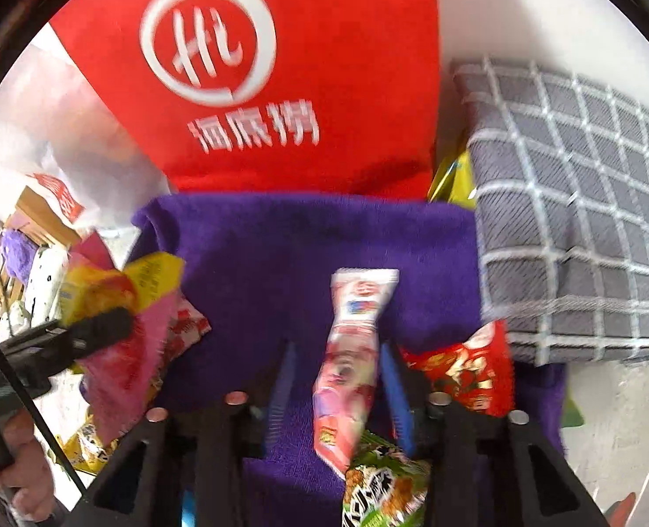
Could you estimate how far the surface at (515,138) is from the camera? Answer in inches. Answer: That's 5.0 inches.
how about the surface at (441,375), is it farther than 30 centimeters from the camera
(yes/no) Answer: no
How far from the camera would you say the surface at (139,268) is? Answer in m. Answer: 0.137 meters from the camera.
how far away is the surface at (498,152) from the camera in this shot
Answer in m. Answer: That's 0.129 meters.
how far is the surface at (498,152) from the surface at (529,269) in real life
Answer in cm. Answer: roughly 7.4 centimeters
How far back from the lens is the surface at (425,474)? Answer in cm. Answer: Maybe 7.5 centimeters.
